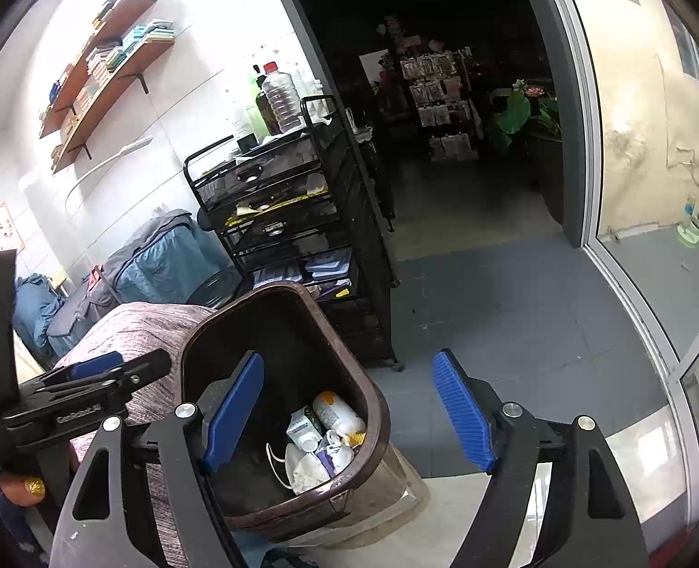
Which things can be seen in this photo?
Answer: A gripper, a bin with rubbish in it, a black rack, bottles, wooden wall shelves, cloth-covered furniture, a doorway, a plant and a display of hanging packets.
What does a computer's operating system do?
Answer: It manages the hardware and lets other programs run and share its resources.
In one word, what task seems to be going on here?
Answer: Disposal
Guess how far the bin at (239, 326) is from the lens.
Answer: 399mm
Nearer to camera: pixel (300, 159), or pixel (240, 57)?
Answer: pixel (300, 159)
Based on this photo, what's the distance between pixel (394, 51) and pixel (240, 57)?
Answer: 1825mm
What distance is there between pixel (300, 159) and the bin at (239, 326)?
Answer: 370mm
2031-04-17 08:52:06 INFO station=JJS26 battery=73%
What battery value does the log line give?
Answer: 73%
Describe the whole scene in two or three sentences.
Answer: A gripper with blue pads is held over a dark bin containing some discarded items in a tiled room. Behind it are a black multi-tier rack, wooden wall shelves and furniture covered in blue and grey cloth. An open doorway leads to a darker area with a display of small hanging packets and a leafy plant.
